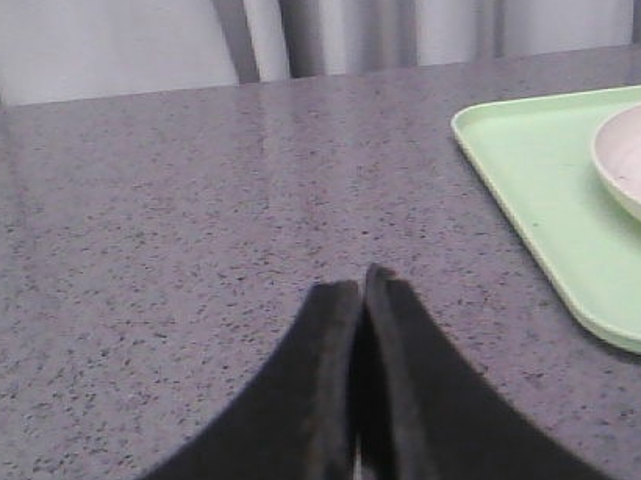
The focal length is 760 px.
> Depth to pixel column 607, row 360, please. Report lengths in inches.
12.1
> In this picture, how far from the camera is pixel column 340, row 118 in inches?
22.0
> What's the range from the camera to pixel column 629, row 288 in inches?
13.5
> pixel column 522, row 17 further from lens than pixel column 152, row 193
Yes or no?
yes
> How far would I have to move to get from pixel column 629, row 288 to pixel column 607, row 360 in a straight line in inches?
1.9
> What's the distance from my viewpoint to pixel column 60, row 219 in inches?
18.1
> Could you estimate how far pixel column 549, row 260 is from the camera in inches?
13.7
